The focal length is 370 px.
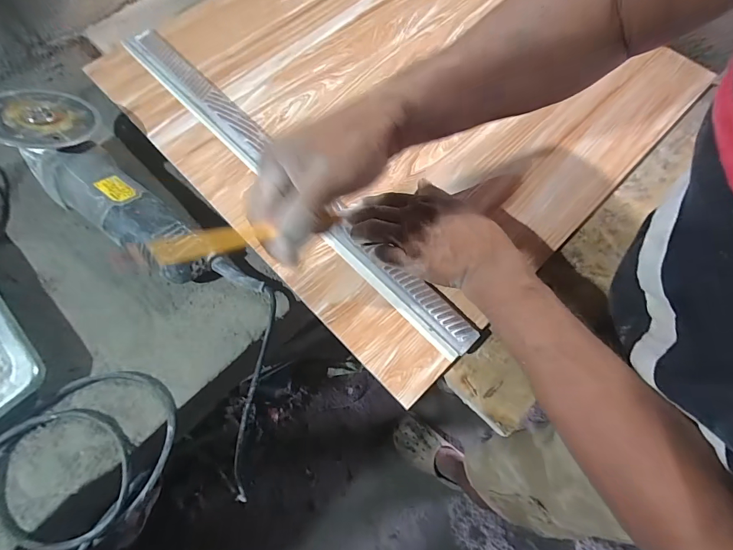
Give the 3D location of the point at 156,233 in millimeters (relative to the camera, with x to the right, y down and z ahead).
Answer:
(-211, -42, 372)

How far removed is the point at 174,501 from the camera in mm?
1067

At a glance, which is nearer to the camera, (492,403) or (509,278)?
(509,278)

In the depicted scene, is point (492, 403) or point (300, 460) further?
point (300, 460)

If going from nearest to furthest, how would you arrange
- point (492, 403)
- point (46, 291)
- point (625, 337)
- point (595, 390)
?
1. point (595, 390)
2. point (625, 337)
3. point (492, 403)
4. point (46, 291)

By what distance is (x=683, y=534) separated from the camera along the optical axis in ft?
0.658

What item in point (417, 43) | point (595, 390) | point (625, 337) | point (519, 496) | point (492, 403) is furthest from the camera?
point (519, 496)

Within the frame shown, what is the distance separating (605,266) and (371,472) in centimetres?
98.4

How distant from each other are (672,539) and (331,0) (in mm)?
698

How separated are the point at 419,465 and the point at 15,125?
1.136 meters

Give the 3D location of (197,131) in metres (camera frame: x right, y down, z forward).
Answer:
(-0.207, -0.176, 0.454)

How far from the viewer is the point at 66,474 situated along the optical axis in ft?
1.110

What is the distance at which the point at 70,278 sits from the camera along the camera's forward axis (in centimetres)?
41.3

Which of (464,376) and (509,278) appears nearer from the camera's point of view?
(509,278)

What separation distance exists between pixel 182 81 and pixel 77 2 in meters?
0.230

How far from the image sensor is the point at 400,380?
1.129 ft

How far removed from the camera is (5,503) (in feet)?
1.082

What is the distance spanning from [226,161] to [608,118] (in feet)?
1.555

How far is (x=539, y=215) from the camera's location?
1.345ft

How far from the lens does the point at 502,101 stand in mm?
301

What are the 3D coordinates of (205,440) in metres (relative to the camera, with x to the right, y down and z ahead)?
(-0.493, 0.507, 1.135)

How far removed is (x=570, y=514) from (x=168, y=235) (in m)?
0.608

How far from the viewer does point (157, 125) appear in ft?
1.513
